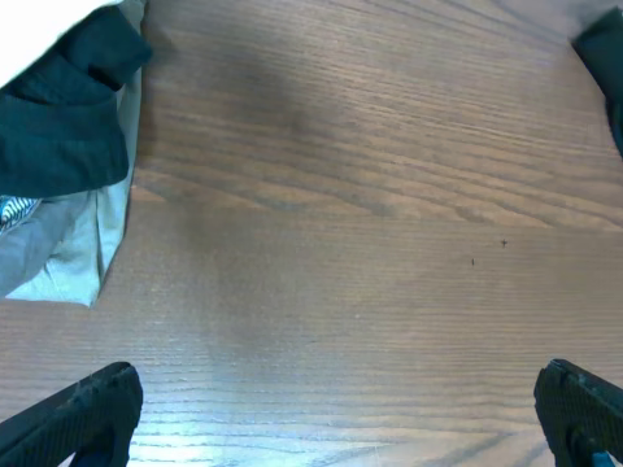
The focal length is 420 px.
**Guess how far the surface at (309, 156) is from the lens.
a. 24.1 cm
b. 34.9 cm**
b

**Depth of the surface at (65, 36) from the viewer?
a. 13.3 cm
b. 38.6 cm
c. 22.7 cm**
c

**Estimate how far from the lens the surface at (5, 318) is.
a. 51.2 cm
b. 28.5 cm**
b

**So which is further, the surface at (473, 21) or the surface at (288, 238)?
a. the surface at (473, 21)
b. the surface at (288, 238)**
a

